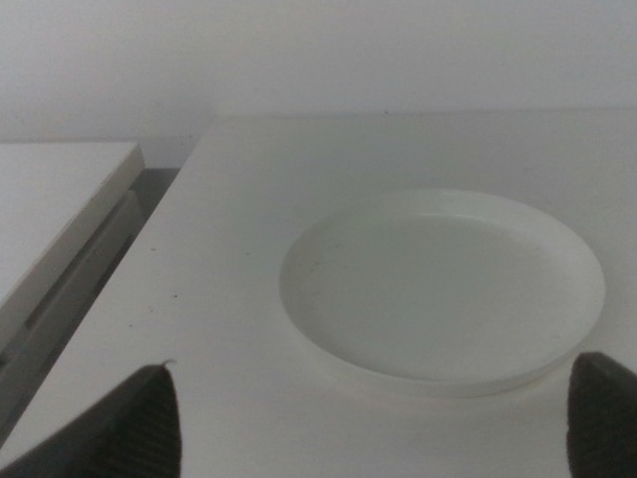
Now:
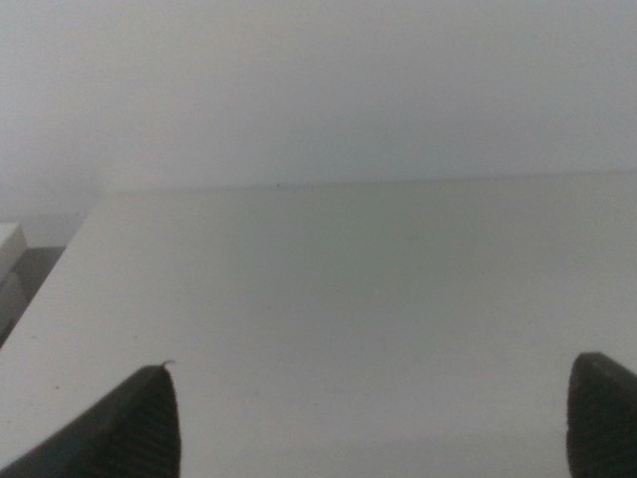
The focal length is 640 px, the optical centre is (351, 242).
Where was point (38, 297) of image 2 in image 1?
[155, 214]
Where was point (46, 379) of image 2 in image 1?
[162, 291]
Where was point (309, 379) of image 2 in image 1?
[417, 309]
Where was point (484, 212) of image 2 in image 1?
[613, 147]
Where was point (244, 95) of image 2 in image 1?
[358, 16]
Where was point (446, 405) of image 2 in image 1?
[565, 345]
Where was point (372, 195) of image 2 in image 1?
[488, 126]
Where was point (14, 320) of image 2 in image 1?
[133, 236]
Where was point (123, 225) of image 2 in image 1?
[235, 149]
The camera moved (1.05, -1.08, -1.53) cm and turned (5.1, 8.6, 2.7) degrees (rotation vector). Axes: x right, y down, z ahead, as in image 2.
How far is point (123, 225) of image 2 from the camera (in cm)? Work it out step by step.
Match in image 1: (235, 149)
Lens distortion: small
With the camera's turn undone = (235, 149) rotated by (-5.1, -8.6, -2.7) degrees = (131, 212)
Shift in y = 212 - 225 = -13 px
Pixels from centre = 212 - 242 = -30 px
Depth = (focal length · move down - pixels from centre · move ahead) / shift = (640 · (-1.08) - (-30) · (-1.53)) / (-13) = (-691.2 - 45.9) / (-13) = -737.1 / (-13) = 56.7 cm
